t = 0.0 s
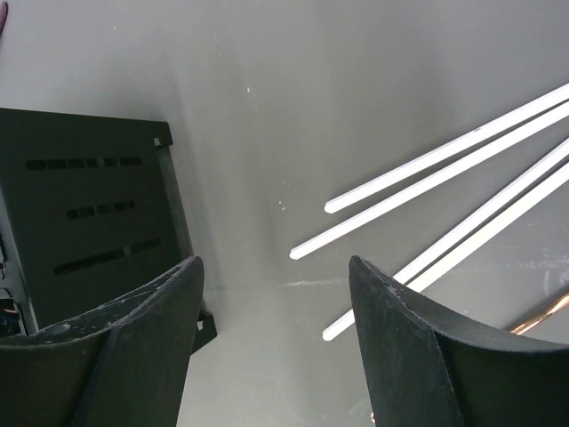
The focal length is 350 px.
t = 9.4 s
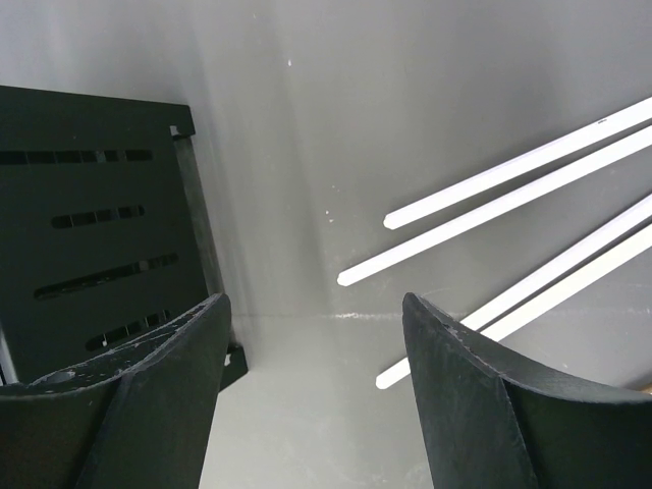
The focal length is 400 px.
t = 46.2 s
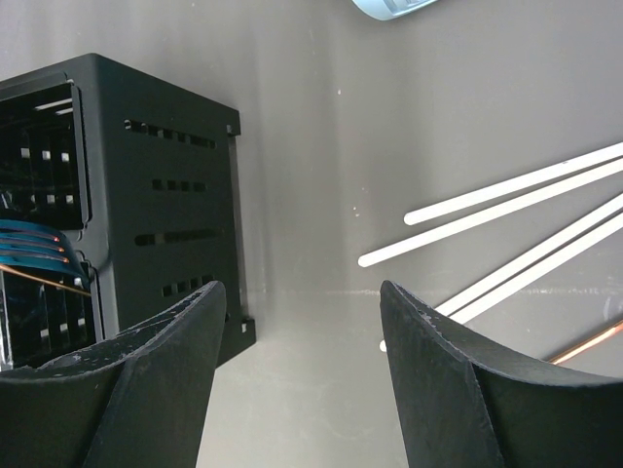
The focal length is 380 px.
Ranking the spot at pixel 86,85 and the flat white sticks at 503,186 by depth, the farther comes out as the flat white sticks at 503,186.
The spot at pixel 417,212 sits 257 mm from the camera.
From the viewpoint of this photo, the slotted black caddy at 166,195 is 228 mm away.
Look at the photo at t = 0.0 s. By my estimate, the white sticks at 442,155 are 194 mm from the camera.
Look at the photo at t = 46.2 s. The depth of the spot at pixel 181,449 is 97 mm.
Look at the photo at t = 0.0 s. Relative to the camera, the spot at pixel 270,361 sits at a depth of 279 mm.
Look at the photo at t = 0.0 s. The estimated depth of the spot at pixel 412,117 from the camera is 199 mm.
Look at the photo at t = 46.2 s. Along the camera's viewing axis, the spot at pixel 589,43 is 215 mm out.
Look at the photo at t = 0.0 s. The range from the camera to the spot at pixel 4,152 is 185 mm.
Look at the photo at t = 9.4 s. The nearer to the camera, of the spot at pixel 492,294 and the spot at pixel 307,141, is the spot at pixel 492,294.
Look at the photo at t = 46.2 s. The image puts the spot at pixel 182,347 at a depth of 96 mm.
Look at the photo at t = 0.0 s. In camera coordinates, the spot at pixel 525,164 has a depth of 177 mm.
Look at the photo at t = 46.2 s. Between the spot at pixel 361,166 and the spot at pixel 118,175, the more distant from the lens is the spot at pixel 361,166.
